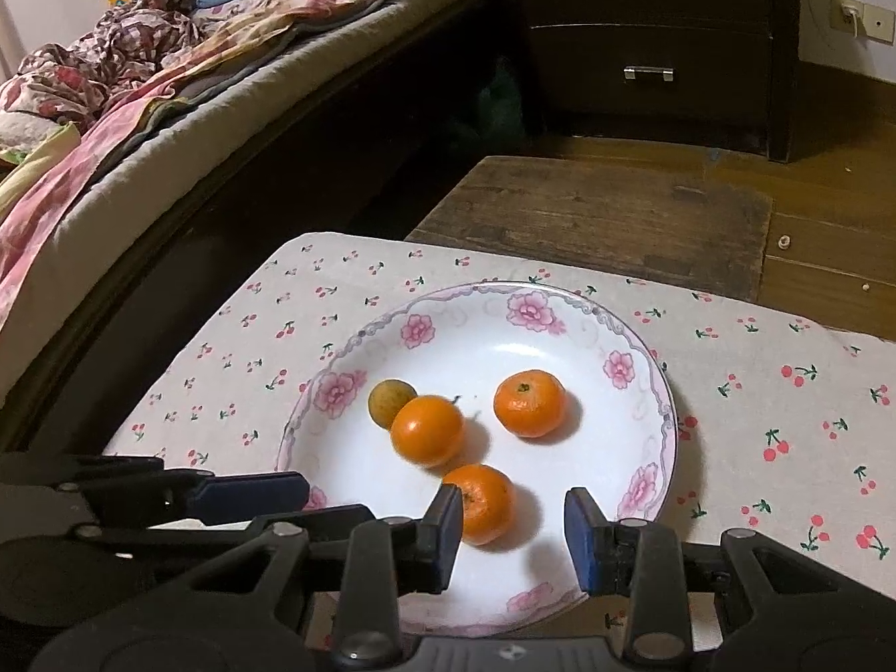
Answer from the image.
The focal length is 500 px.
Q: Suppose we store range-from-camera for the small orange at [531, 398] and the dark dresser at [653, 27]. Which gets the maximum of the two ranges, the small orange at [531, 398] or the dark dresser at [653, 27]? Answer in JSON.
A: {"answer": "the dark dresser"}
Q: In a re-render with exponential distance fog, which would show stronger contrast, the dark dresser at [653, 27] or the small orange at [531, 398]? Answer in JSON.
A: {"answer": "the small orange"}
